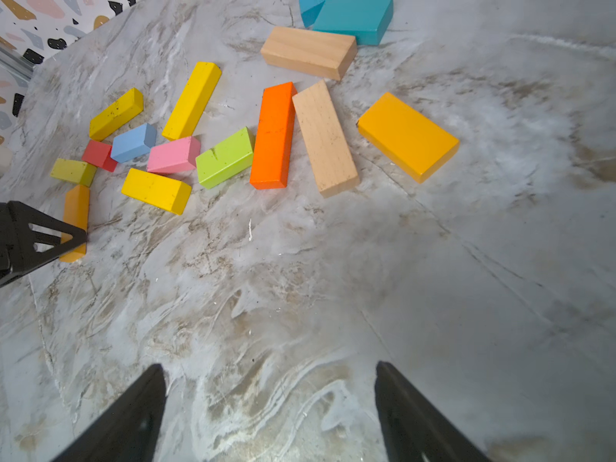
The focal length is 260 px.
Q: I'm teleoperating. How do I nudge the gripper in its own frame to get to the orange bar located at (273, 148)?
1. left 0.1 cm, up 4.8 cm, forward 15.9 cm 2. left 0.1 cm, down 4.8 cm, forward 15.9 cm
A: 1. left 0.1 cm, up 4.8 cm, forward 15.9 cm
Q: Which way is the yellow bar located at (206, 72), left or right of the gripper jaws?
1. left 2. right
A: 1. left
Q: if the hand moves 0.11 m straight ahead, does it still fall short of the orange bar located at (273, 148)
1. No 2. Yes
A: 2. Yes
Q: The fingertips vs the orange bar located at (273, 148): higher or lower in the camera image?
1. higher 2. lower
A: 2. lower
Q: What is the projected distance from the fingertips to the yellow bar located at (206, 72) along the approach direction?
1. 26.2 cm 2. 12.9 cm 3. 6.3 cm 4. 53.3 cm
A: 1. 26.2 cm
